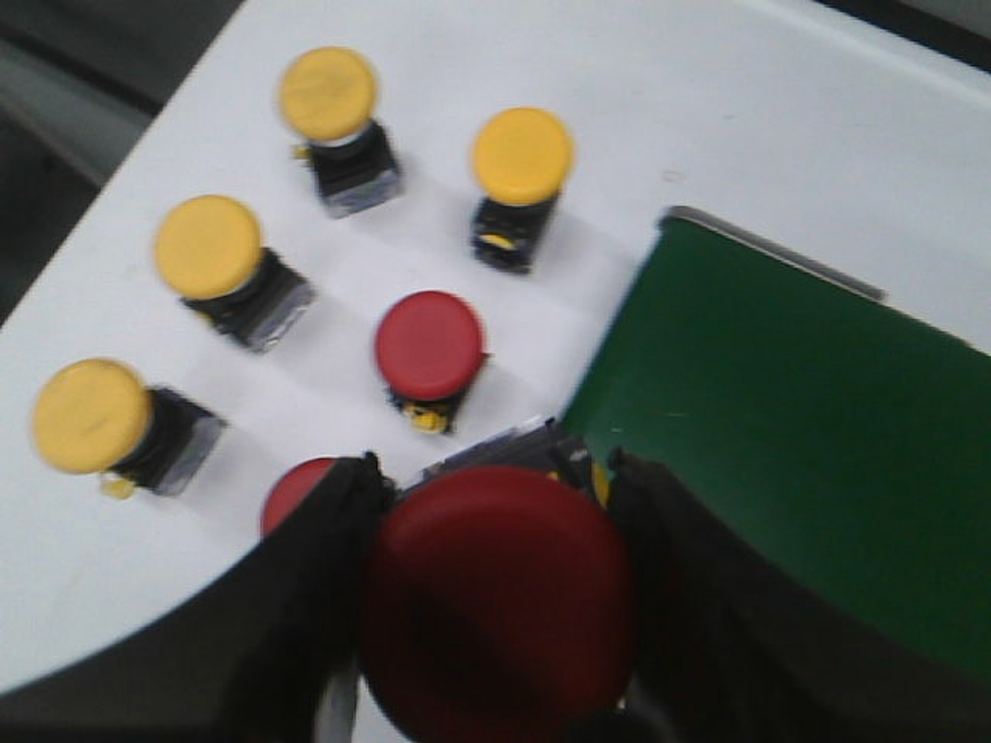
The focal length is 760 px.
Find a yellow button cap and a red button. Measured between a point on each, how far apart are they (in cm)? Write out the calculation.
Yellow button cap: pixel (208, 243), depth ~ 26.6 cm
Red button: pixel (428, 339), depth ~ 25.6 cm
Difference across the image ~ 8.4 cm
Depth difference = 26.6 - 25.6 = 1.0 cm
Total distance = sqrt(difference across the image**2 + depth difference**2) = sqrt(8.4**2 + 1.0**2) = 8.5 cm
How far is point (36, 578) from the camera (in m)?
0.309
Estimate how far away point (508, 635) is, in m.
0.101
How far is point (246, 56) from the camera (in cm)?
37.2
